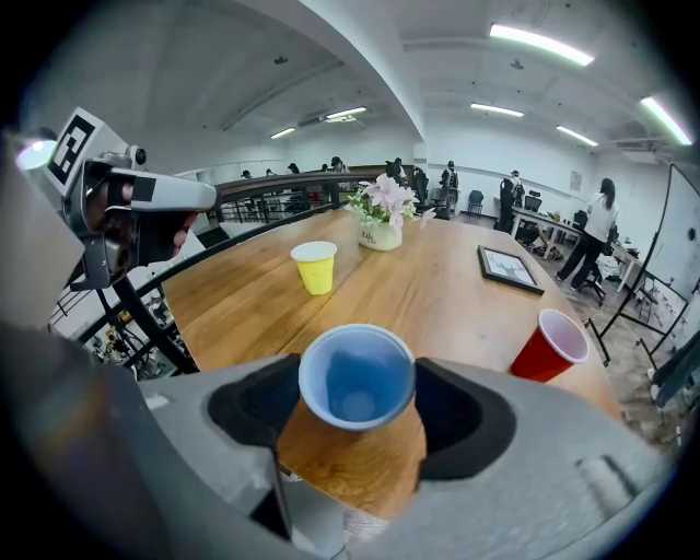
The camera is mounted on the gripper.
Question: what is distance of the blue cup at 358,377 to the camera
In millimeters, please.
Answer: 110 mm.

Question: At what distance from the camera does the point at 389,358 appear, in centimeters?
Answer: 10.0 cm.

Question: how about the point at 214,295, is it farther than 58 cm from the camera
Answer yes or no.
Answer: No.

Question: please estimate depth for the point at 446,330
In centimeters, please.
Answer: 21.4 cm.

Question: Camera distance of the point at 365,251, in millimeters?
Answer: 450 mm.

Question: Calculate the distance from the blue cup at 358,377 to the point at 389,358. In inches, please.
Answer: 1.2 in.

